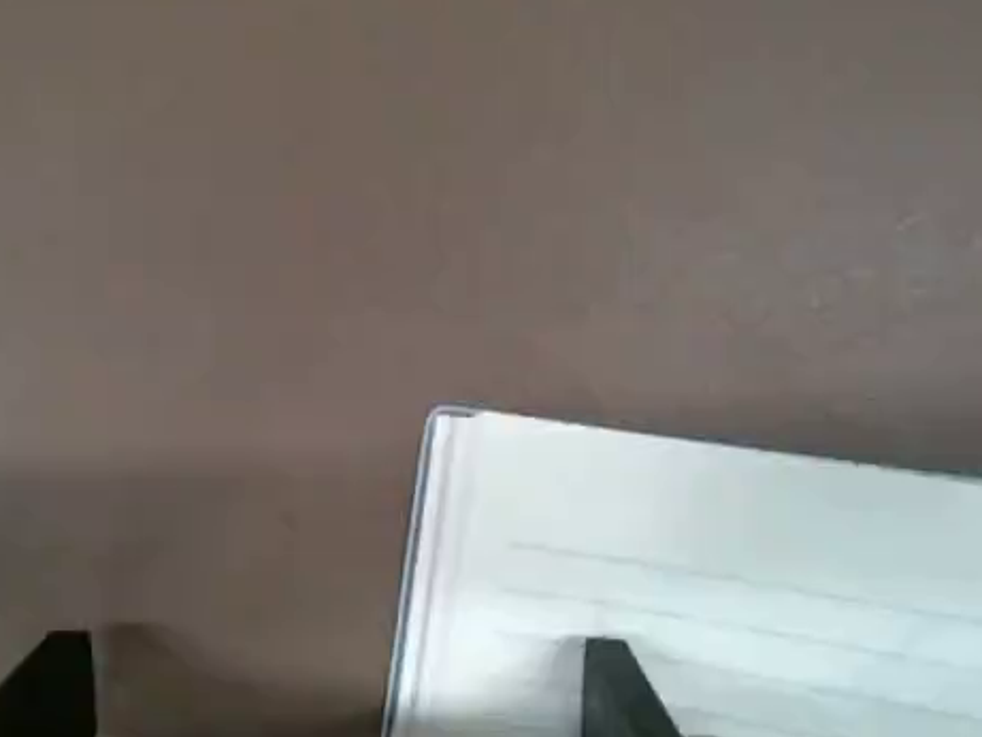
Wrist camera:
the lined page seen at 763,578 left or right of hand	right
